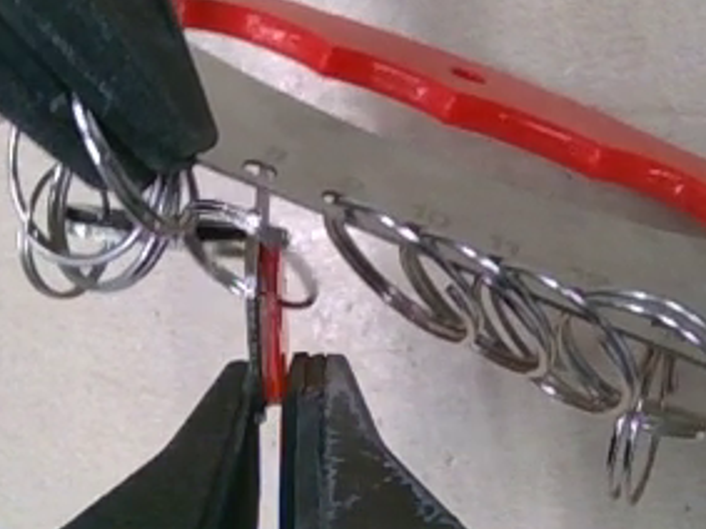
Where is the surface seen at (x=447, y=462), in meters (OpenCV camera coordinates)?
(0.018, 0.037, 0.203)

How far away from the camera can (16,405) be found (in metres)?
0.24

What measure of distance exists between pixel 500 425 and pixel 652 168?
5.6 cm

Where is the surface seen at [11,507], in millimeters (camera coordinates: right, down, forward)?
(-76, 54, 241)

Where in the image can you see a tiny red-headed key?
(268, 328)

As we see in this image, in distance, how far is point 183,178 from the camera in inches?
4.72

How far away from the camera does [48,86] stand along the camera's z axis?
102mm

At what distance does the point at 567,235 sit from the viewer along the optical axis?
0.485 feet

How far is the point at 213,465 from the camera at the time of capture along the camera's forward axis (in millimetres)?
103

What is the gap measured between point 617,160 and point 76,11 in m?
0.10

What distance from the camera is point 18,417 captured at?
243mm

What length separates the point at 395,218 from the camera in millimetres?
134

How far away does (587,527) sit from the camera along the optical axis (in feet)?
0.63

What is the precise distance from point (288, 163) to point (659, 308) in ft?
0.17

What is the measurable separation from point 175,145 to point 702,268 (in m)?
0.09
